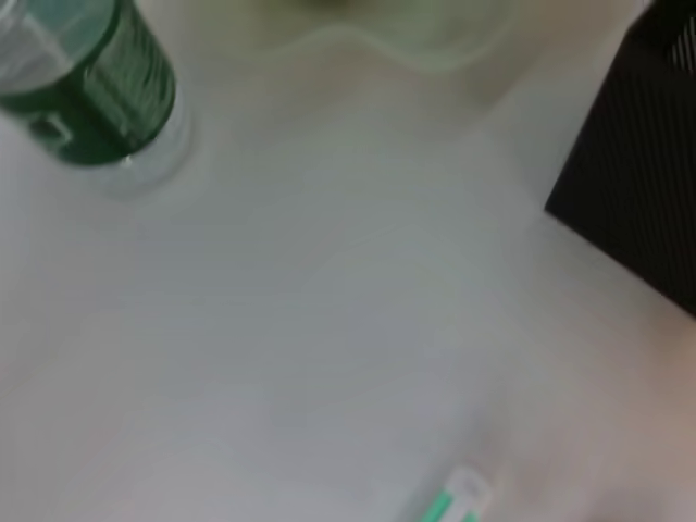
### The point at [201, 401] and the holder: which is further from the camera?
the point at [201, 401]

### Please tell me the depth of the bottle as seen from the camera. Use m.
about 0.218 metres

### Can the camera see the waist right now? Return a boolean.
false

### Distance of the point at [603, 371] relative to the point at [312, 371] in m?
about 0.106 metres

